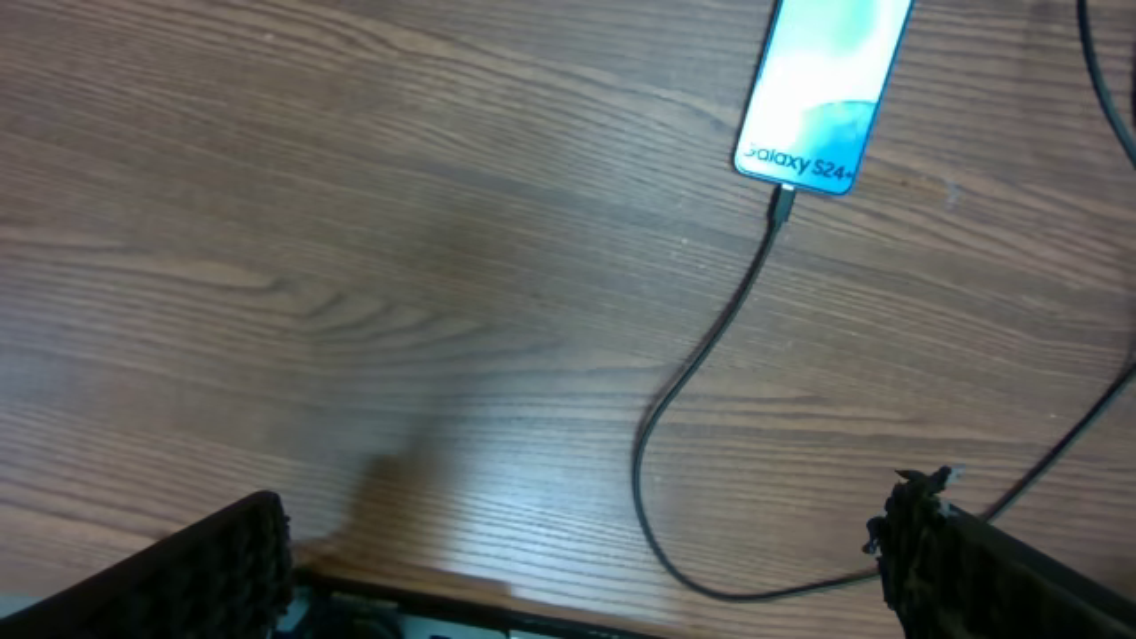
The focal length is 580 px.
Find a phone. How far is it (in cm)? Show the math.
Position in the image: (838, 36)
Opposite edges: (761, 68), (878, 102)
Span in pixels = sqrt((878 - 761)**2 + (102 - 68)**2) = 122 px
Physical span ~ 7.4 cm
Depth = focal length * physical span / span in pixels = 580 * 7.4 / 122 = 35.2 cm
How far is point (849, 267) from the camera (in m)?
0.37
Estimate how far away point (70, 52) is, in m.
0.33
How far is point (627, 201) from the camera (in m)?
0.36
